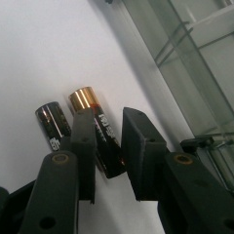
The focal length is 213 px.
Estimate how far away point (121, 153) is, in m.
0.096
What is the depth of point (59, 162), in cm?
6.8
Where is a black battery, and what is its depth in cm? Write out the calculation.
Pixel: (53, 125)
Edges: (44, 131), (67, 120)
Size in pixels = √((67 − 44)² + (131 − 120)²) = 25 px
True size ≈ 1.3 cm
Distance = focal length × true size ÷ size in pixels = 213 × 1.3 ÷ 25 = 11.1 cm
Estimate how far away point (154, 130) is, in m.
0.079
